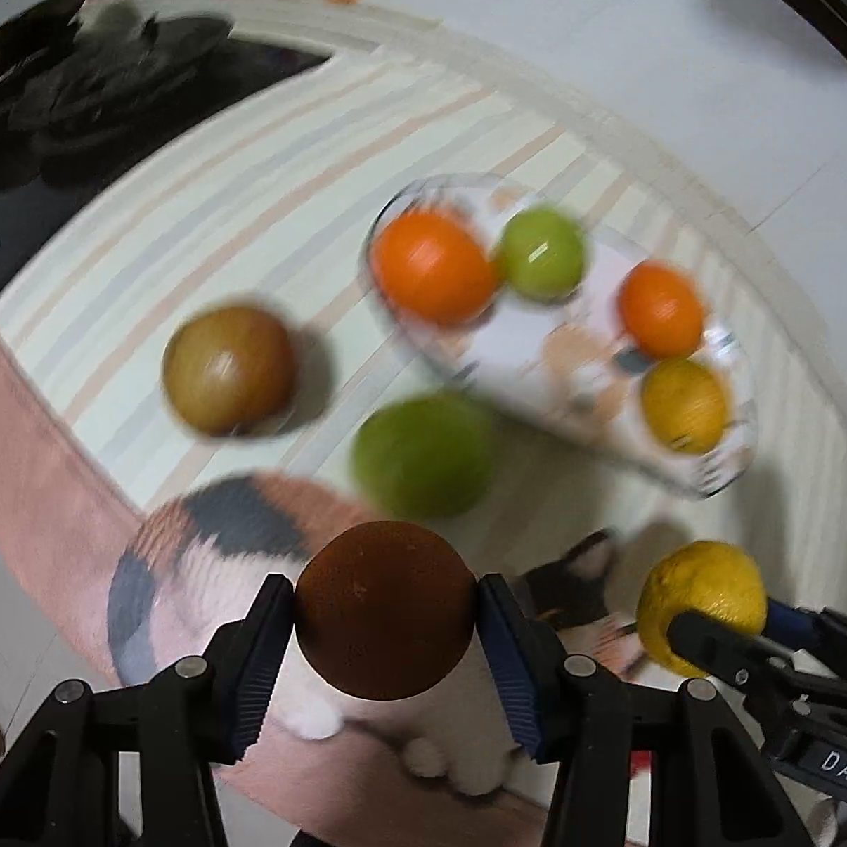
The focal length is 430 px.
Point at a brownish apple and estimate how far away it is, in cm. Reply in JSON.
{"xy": [232, 372], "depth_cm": 15.6}
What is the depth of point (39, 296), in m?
0.210
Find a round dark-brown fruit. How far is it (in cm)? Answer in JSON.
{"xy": [386, 590], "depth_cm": 10.7}
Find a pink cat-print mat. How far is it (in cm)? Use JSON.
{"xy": [27, 450], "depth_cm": 19.1}
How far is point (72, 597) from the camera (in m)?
0.181
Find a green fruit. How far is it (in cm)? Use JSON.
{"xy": [420, 455], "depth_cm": 16.5}
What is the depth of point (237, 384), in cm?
15.7
